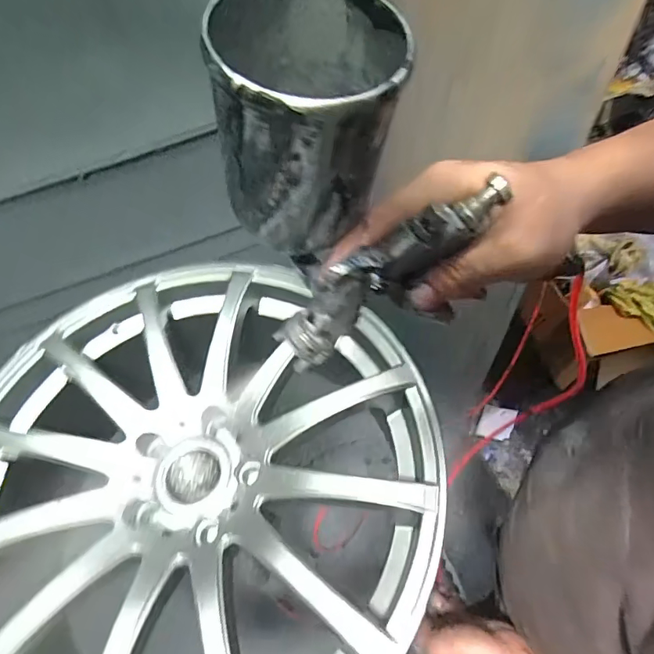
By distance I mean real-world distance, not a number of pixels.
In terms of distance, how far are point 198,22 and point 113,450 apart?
608 millimetres

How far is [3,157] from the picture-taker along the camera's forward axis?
101.1 centimetres

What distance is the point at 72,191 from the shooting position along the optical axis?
1.134 m

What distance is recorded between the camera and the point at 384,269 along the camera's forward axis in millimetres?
235

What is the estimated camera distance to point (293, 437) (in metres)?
0.476

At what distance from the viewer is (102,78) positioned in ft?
2.823

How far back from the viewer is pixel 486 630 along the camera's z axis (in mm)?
467

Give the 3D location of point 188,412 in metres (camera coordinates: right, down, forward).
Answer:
(-0.149, 0.092, 0.519)

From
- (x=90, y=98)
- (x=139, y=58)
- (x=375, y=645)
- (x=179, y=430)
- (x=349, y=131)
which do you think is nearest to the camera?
(x=349, y=131)

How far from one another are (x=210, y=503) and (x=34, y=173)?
3.095 feet

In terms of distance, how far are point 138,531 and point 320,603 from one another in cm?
18.8

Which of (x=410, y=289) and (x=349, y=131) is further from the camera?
(x=410, y=289)

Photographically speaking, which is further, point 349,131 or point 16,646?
point 16,646

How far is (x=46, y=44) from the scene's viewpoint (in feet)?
2.600

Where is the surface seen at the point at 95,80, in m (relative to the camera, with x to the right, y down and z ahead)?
(-0.418, -0.445, 0.865)

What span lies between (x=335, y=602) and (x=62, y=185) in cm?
110.3

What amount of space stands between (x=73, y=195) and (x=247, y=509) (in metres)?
1.002

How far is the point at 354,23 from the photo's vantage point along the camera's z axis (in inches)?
7.93

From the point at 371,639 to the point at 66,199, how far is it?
1.163 metres

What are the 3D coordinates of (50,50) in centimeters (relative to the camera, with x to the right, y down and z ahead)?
(-46.7, -46.7, 80.6)

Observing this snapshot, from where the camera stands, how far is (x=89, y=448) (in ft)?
1.590

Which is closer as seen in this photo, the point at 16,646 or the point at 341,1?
the point at 341,1

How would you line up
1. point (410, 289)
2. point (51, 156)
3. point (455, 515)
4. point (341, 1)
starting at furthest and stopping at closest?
1. point (455, 515)
2. point (51, 156)
3. point (410, 289)
4. point (341, 1)
